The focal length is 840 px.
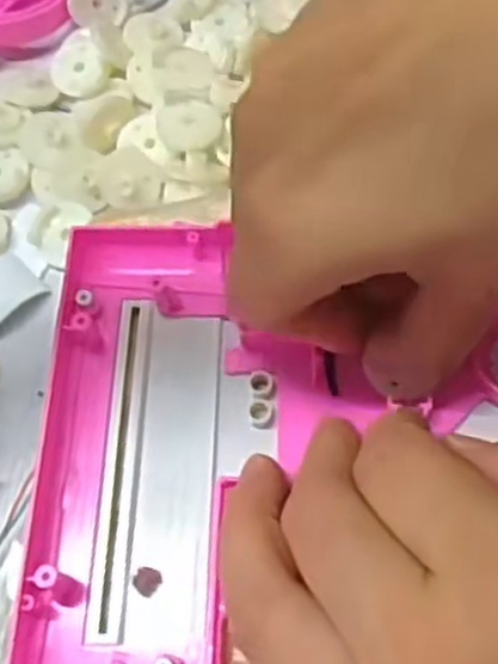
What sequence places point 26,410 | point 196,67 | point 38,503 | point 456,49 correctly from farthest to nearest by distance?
point 196,67
point 26,410
point 38,503
point 456,49

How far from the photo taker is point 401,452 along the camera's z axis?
0.180m

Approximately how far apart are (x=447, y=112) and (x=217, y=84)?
0.169 meters

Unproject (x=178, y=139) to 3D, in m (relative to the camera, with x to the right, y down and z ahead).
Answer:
(-0.024, -0.067, 0.292)

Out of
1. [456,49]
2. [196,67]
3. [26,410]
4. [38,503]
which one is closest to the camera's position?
[456,49]

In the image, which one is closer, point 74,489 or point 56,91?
point 74,489

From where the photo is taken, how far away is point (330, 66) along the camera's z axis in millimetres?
177

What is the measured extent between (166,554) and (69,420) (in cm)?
10.5

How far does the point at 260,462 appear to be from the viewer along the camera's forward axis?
0.714 ft

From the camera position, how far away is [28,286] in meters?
0.294

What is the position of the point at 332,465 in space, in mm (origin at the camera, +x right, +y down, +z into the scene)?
(19, 30, 189)

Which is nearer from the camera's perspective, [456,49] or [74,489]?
[456,49]

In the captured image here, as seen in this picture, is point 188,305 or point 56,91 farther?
point 56,91

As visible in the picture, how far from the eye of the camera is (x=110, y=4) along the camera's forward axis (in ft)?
1.115

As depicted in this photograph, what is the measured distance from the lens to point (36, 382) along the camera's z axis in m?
0.283

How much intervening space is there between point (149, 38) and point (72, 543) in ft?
0.650

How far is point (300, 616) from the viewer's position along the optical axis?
17.7cm

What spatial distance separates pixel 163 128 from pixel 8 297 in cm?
7.8

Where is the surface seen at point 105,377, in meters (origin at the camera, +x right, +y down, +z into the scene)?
(-0.041, 0.013, 0.249)

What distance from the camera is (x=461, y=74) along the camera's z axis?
0.524 feet

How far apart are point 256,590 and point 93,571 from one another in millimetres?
61

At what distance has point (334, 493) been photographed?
0.599 feet

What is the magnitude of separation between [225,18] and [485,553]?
0.822ft
